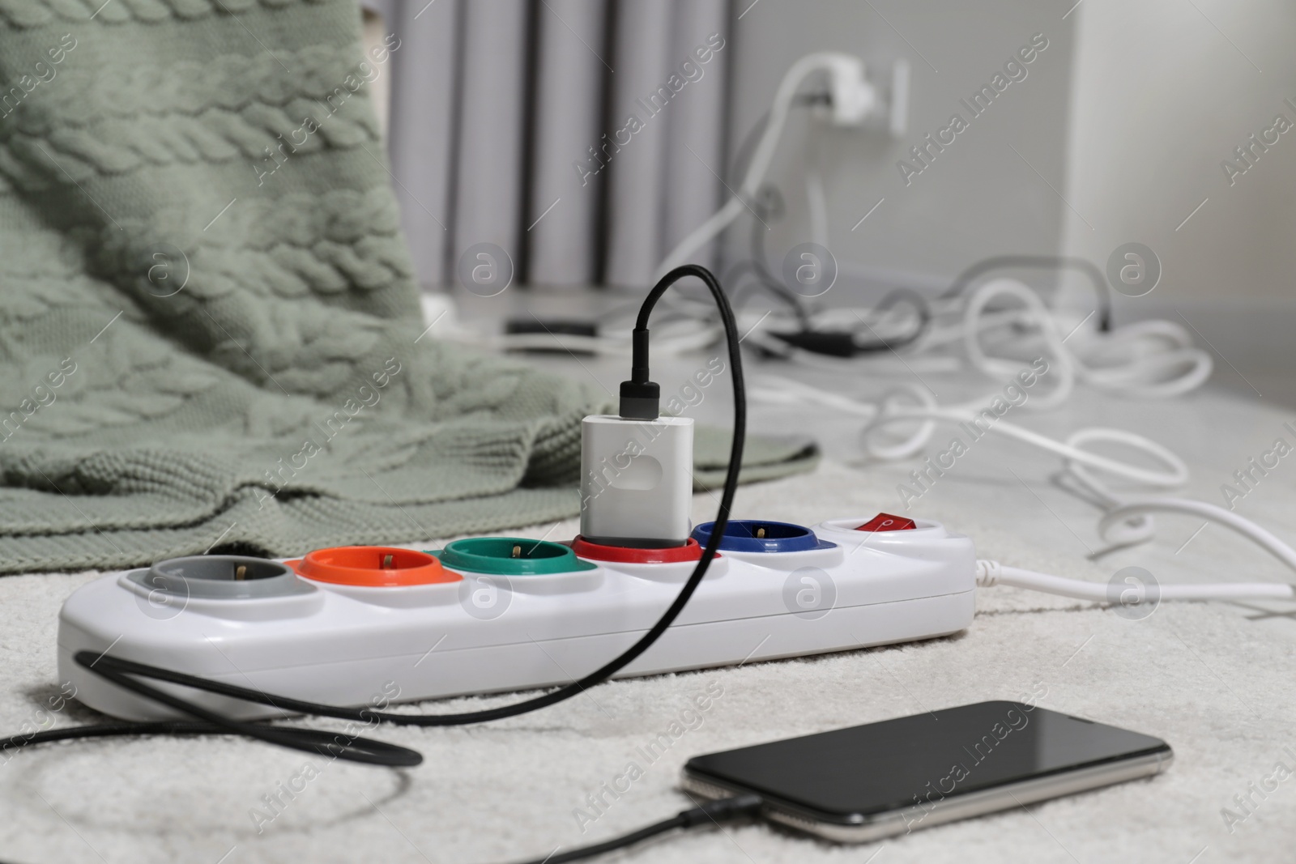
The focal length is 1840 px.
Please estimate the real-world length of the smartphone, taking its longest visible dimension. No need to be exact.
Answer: Roughly 6 in.
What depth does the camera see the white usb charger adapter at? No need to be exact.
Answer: Roughly 26 in.
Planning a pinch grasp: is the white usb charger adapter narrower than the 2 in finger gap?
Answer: Yes.
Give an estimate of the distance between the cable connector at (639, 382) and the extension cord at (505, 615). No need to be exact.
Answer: Roughly 4 in.
